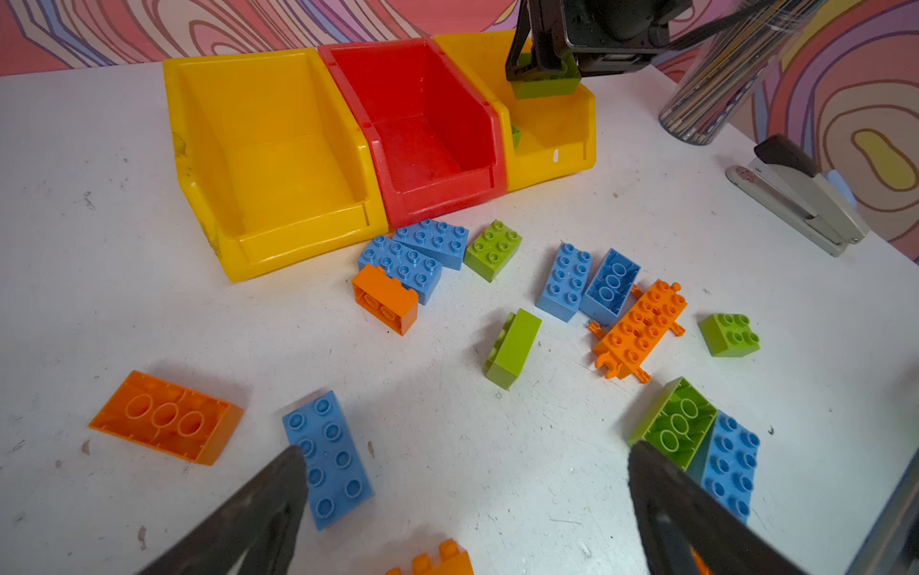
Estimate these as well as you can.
Input: Tell me, which is farther from the gripper's fingertips: the red container located at (426, 118) or the orange brick located at (381, 294)?
Output: red container
Input: Getting the orange lego located at (167, 418) to the blue brick located at (317, 430) means moving it which way on screen, right or left?
Output: right
Input: To reach the red container located at (426, 118), which is stationary, would the orange lego located at (167, 418) move closer to the camera or farther from the camera?
Output: farther
Input: Please state whether the red container located at (426, 118) is down or up from the orange lego located at (167, 418) in the image frame.
Output: up
Input: Using the orange brick located at (381, 294) as the origin, is the blue brick located at (317, 430) up or down along the image's vertical axis?
Output: down
Input: Does the blue brick located at (317, 430) have to move farther from or closer to the camera to get to the red container located at (426, 118)?
Output: farther
